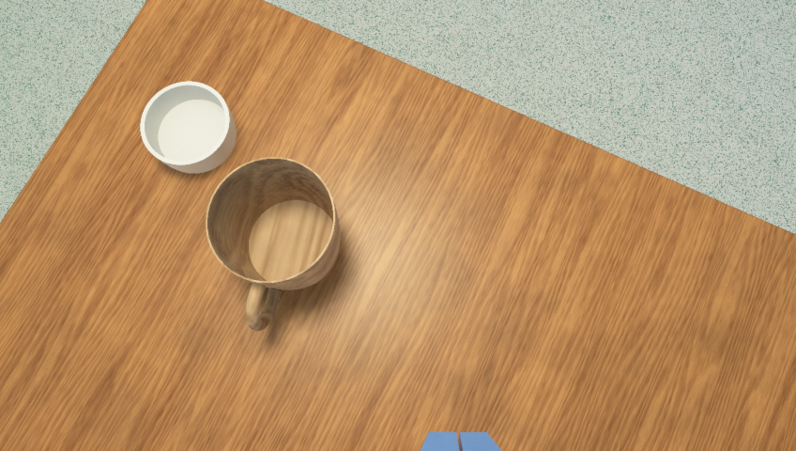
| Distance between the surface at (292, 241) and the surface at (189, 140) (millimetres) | 130 millimetres |
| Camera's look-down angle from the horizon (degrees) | 77° |
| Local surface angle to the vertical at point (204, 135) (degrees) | 90° |
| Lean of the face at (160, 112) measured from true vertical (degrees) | 5° |
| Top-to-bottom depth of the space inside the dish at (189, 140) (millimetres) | 25 millimetres |
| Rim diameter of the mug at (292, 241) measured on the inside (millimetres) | 89 millimetres |
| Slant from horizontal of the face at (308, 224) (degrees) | 0° |
